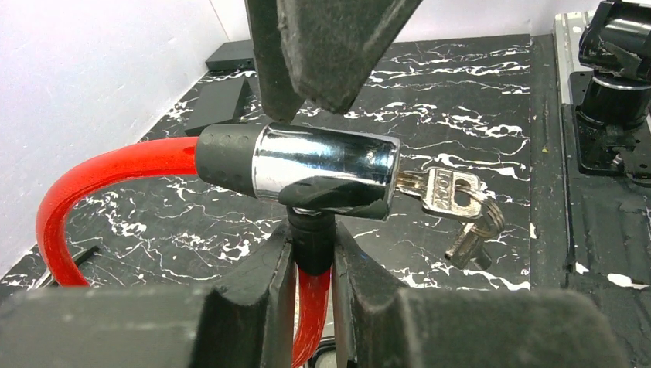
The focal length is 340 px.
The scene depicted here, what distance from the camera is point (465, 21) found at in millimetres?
656

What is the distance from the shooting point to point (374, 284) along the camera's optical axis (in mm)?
78

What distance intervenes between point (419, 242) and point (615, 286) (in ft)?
0.57

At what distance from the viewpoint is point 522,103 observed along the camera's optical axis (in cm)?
48.6

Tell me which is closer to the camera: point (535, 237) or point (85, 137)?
point (535, 237)

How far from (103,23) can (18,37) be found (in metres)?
0.14

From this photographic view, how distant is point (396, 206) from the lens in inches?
16.35

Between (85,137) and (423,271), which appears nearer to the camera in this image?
(423,271)

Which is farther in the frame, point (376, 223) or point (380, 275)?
point (376, 223)

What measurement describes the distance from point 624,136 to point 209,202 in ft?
1.78

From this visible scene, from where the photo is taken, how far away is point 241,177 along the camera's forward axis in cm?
9.6

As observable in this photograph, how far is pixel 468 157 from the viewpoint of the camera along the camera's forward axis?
44.1cm

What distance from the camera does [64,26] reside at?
545 millimetres

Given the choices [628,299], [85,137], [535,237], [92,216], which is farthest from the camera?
[85,137]

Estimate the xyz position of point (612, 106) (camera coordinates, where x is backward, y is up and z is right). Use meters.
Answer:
(-0.389, 0.090, 0.332)

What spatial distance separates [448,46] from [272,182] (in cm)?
65.9

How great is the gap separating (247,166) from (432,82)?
547 mm

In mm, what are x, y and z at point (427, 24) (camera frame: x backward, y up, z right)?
(-682, 325, 207)

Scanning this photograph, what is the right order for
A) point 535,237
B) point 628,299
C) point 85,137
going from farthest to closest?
point 85,137
point 535,237
point 628,299

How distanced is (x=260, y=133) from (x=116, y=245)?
500 mm

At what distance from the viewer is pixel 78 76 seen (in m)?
0.57

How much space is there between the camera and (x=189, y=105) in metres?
0.74

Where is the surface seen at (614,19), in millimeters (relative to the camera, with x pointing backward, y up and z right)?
(-329, 160, 282)
